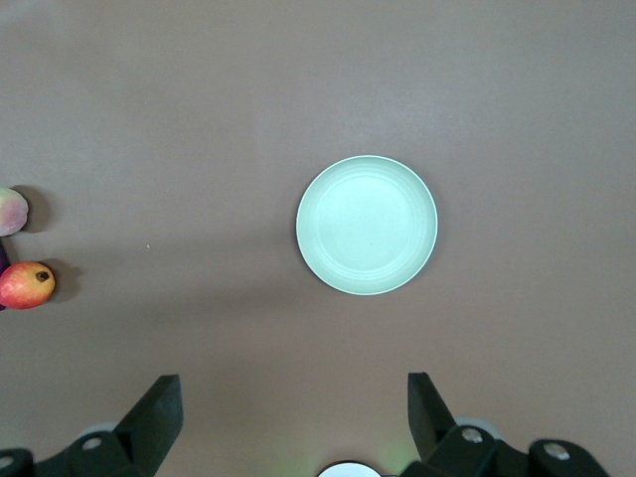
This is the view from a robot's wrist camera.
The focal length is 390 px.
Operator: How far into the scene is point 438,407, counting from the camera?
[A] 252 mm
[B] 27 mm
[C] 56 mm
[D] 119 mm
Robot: D
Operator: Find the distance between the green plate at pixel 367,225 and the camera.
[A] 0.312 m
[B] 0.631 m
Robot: B
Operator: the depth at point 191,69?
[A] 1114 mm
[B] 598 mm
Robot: B
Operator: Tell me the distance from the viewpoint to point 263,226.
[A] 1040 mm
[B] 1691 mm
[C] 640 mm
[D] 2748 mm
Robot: C
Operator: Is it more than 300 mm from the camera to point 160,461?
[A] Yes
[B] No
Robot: B
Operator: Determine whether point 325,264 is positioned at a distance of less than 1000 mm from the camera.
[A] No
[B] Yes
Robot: B
